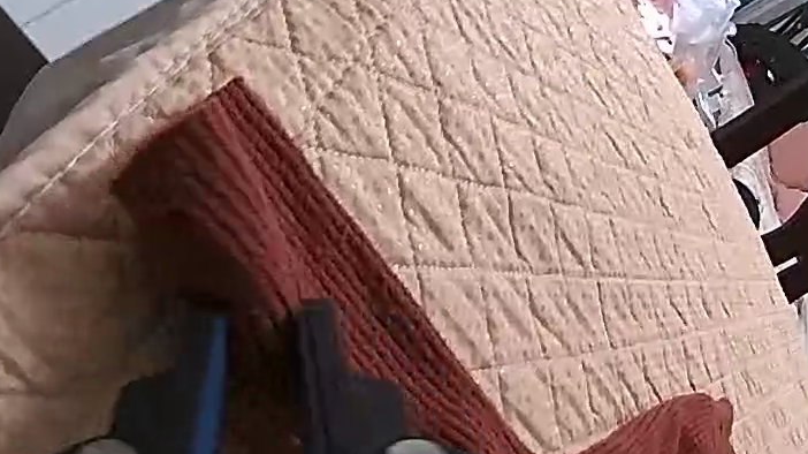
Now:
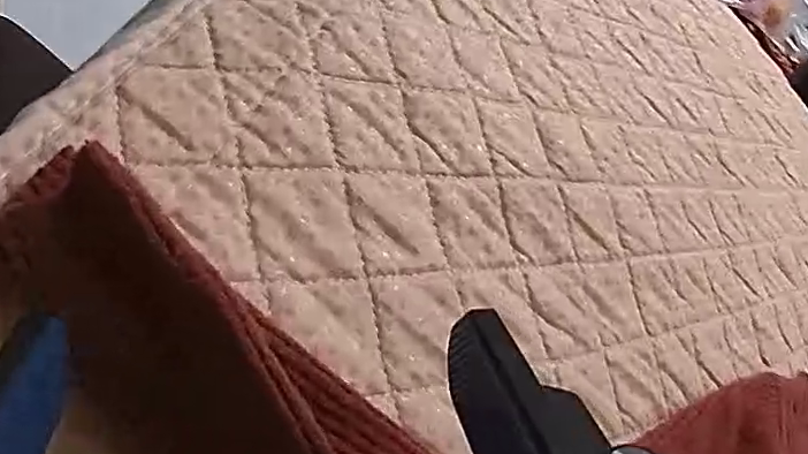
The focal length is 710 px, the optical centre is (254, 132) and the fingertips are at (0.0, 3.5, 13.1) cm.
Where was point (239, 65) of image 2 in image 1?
[313, 51]
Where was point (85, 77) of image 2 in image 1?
[179, 39]
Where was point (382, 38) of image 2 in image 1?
[423, 47]
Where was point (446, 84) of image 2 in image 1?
[469, 98]
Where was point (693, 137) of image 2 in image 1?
[643, 179]
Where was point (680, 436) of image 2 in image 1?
[640, 438]
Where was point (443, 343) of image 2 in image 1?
[472, 335]
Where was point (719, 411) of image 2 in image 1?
[667, 421]
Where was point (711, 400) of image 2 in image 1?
[660, 411]
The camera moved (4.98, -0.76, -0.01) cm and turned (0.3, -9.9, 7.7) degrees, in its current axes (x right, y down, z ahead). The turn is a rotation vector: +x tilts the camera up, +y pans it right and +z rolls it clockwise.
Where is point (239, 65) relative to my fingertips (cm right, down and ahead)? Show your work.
Same point in image 1: (313, 51)
Lens distortion: small
With the camera's turn undone = (313, 51) rotated by (-0.3, 9.9, -7.7) degrees = (427, 37)
Shift in x = 427 - 239 = 188 px
Pixels from centre = 427 - 254 = 173 px
Depth = (focal length * move right - pixels from centre * move ahead) / shift = (710 * 4.98 - 173 * (-0.01)) / 188 = (3535.8 - (-1.73)) / 188 = 3537.53 / 188 = 18.8 cm
Right of the camera = (x - centre x) * depth / focal length = (239 - 254) * 18.8 / 710 = -0.4 cm
Down from the camera = (y - centre y) * depth / focal length = (65 - 132) * 18.8 / 710 = -1.8 cm
From the fingertips = (right, down, depth) - fingertips = (-0.4, -1.8, 18.8) - (0.0, 3.5, 13.1) = (-0.4, -5.3, 5.7) cm
If I closed now, would that point be between the fingertips? no
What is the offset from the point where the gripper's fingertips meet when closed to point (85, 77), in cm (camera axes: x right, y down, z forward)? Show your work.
Same point in image 1: (179, 39)
Lens distortion: small
With the camera's turn undone = (179, 39) rotated by (-0.3, 9.9, -7.7) degrees = (290, 46)
Shift in x = 290 - 85 = 205 px
Pixels from centre = 290 - 254 = 36 px
Depth = (focal length * move right - pixels from centre * move ahead) / shift = (710 * 4.98 - 36 * (-0.01)) / 205 = (3535.8 - (-0.36)) / 205 = 3536.16 / 205 = 17.2 cm
Right of the camera = (x - centre x) * depth / focal length = (85 - 254) * 17.2 / 710 = -4.1 cm
Down from the camera = (y - centre y) * depth / focal length = (77 - 132) * 17.2 / 710 = -1.3 cm
From the fingertips = (right, down, depth) - fingertips = (-4.1, -1.3, 17.2) - (0.0, 3.5, 13.1) = (-4.1, -4.8, 4.1) cm
If I closed now, would that point be between the fingertips? no
